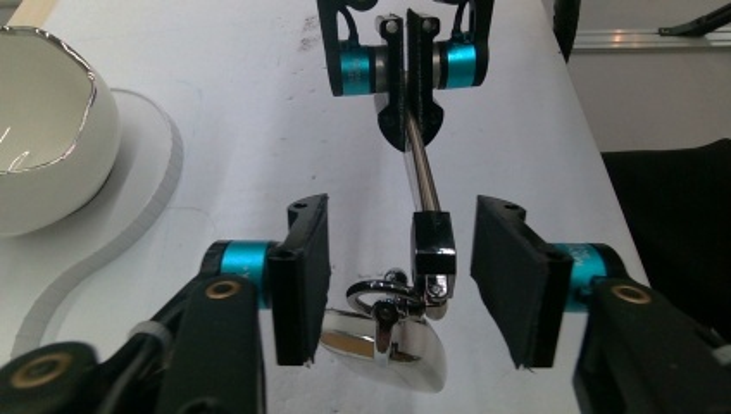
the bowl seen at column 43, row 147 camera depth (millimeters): 267
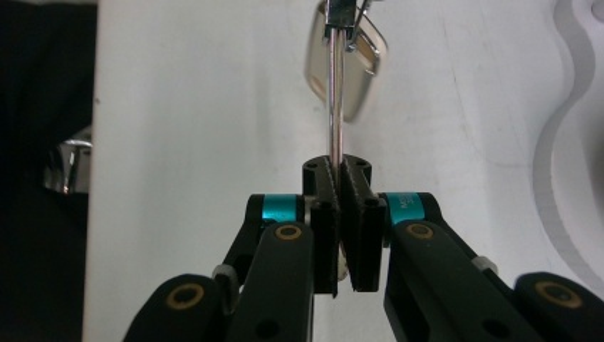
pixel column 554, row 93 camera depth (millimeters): 238
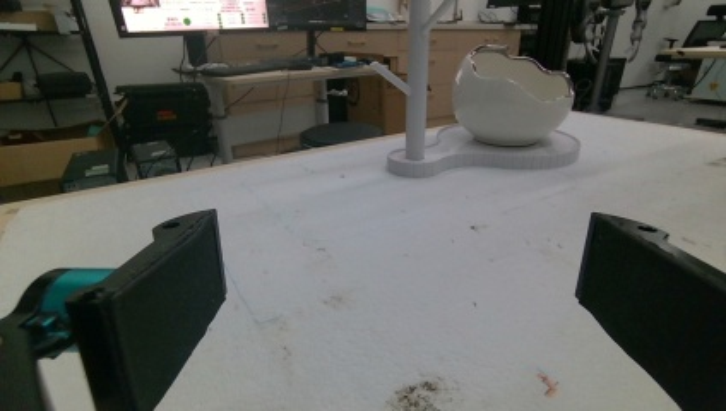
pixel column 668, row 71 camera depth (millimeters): 4375
